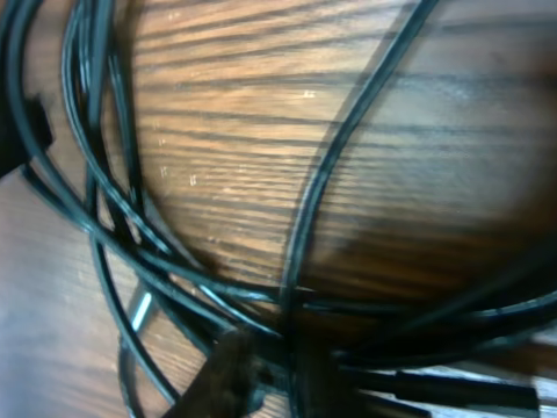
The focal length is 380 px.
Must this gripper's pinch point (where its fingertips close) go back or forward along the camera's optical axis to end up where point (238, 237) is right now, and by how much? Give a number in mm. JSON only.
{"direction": "forward", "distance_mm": 23}

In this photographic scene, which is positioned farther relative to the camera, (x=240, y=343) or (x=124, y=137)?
(x=124, y=137)

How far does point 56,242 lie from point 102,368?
0.070 metres

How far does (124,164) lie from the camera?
134 mm

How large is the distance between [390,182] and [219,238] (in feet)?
0.193

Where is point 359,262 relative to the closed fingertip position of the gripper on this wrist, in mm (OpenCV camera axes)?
(21, -20, 4)

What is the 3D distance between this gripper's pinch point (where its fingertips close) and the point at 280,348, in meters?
0.025

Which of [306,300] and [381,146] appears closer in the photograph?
[381,146]

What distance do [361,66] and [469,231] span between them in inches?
1.72

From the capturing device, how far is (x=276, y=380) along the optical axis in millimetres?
122

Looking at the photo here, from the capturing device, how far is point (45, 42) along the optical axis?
137 millimetres

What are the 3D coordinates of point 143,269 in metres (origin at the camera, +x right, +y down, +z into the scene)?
(-0.050, 0.022, 0.139)

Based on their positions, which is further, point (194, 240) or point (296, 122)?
point (194, 240)

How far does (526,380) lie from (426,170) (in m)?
0.054

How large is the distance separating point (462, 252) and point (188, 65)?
0.087 metres

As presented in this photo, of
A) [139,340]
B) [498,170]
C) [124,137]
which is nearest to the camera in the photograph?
[498,170]

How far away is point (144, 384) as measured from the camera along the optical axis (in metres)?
0.178

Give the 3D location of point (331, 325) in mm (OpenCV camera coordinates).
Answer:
(15, 34, 109)

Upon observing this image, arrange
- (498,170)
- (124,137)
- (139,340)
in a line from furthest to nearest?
1. (139,340)
2. (124,137)
3. (498,170)

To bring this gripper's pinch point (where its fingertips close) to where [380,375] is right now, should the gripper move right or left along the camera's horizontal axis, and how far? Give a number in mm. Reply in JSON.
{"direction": "right", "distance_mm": 27}

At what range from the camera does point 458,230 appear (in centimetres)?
8.4

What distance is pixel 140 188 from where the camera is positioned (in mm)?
134

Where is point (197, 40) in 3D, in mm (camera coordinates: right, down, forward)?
(-22, -46, 103)

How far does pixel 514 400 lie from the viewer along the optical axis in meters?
0.086

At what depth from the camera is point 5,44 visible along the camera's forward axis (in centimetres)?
14.7

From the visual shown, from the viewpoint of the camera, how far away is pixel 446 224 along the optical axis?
8.5 centimetres

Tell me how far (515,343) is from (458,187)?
0.122ft
